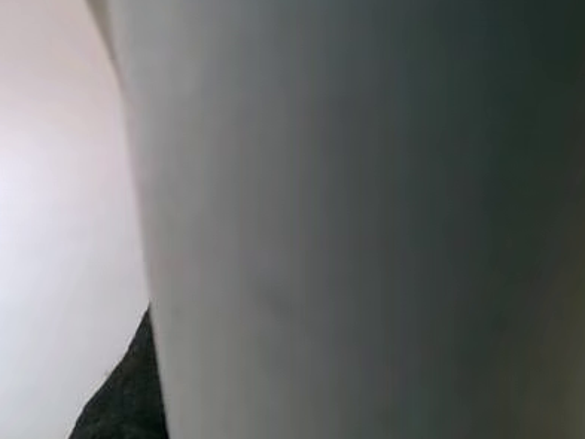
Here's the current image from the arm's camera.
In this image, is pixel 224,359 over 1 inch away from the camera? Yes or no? Yes.
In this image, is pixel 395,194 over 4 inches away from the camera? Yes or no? No.
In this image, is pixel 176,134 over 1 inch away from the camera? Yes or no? Yes.
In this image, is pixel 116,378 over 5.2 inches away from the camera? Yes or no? No.
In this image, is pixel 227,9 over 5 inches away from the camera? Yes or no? No.
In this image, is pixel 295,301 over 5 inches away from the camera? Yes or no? No.
